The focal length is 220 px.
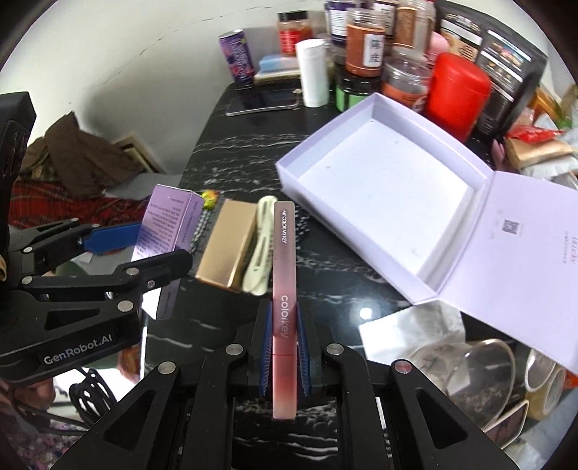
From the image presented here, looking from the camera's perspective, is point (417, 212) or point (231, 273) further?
point (417, 212)

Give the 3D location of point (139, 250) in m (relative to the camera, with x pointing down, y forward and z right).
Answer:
(0.003, 0.140, -0.108)

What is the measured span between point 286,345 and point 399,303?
0.170 metres

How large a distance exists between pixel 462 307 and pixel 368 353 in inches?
4.38

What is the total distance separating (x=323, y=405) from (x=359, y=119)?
1.280 feet

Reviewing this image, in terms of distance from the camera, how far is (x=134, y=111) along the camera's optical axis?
514 millimetres

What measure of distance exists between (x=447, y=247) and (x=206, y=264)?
291 millimetres

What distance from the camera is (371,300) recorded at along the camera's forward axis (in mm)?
229

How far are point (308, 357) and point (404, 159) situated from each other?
1.034ft

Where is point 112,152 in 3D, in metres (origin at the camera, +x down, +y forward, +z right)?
(-0.351, 0.585, -0.638)

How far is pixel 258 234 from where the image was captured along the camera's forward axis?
251mm

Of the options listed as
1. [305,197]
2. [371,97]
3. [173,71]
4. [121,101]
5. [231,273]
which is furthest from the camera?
[121,101]

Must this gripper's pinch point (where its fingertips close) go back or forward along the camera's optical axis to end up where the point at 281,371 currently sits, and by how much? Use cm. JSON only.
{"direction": "back", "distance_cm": 2.4}

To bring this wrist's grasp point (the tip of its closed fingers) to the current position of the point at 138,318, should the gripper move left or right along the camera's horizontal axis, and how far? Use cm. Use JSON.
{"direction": "left", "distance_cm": 5.8}

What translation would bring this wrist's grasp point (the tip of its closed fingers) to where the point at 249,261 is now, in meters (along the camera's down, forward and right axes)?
(-0.021, 0.115, -0.040)

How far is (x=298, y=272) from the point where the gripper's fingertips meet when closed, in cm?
12.5

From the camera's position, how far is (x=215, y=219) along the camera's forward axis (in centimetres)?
27.3

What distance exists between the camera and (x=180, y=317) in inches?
10.09

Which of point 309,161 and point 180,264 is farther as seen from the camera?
point 309,161

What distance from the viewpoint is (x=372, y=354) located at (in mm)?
206

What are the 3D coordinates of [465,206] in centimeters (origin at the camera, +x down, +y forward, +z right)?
(-5.8, 23.9, 26.0)

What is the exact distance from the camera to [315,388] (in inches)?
2.40

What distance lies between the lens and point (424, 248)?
0.233 meters

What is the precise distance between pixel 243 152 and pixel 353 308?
281 mm

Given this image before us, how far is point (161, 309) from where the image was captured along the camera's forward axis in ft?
0.417

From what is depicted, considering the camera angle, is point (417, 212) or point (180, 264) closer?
point (180, 264)

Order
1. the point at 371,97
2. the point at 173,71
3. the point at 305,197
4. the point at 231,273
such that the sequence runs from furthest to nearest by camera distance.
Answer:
1. the point at 173,71
2. the point at 371,97
3. the point at 305,197
4. the point at 231,273
